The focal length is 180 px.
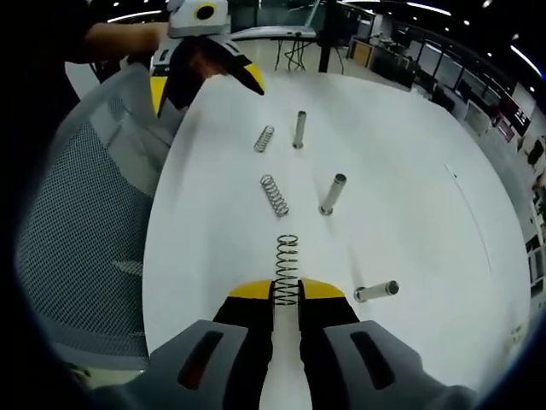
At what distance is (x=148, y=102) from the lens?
0.222 metres

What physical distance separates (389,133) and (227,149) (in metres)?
0.328

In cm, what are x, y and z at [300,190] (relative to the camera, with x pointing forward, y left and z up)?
(21.9, -2.5, 1.4)

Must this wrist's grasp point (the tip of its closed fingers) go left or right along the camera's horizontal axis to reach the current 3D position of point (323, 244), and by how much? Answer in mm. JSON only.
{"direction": "right", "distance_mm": 42}

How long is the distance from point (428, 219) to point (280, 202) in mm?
226

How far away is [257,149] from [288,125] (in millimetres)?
88

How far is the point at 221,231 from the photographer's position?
18.5 centimetres

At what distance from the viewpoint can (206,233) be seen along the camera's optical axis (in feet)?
0.597

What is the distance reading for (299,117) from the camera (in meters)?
0.217

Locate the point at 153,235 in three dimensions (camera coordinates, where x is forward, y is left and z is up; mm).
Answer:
(175, 149, -39)

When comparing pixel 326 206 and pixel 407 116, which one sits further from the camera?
pixel 407 116

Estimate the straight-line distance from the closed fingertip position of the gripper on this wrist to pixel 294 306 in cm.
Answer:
4.1

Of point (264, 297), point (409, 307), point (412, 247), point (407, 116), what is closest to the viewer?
point (264, 297)

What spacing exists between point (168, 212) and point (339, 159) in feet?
0.811

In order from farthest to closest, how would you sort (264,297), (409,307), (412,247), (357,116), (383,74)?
(383,74)
(357,116)
(412,247)
(409,307)
(264,297)

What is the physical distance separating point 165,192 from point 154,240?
0.069m

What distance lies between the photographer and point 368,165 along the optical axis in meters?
0.255

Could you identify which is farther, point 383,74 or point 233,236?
point 383,74

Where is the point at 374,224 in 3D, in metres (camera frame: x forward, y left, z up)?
(0.199, -0.116, -0.027)

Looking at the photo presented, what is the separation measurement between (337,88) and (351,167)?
33.9cm

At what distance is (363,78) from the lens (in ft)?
9.620

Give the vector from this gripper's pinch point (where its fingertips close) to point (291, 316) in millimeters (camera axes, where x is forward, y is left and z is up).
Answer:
(16, -6, -42)

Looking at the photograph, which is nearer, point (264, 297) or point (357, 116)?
point (264, 297)

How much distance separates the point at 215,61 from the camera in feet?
0.613

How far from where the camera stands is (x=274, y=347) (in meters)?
0.124

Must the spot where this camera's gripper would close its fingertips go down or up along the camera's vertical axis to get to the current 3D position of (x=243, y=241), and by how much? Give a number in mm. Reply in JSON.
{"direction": "up", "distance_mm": 22}

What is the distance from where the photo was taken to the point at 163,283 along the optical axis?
0.480 ft
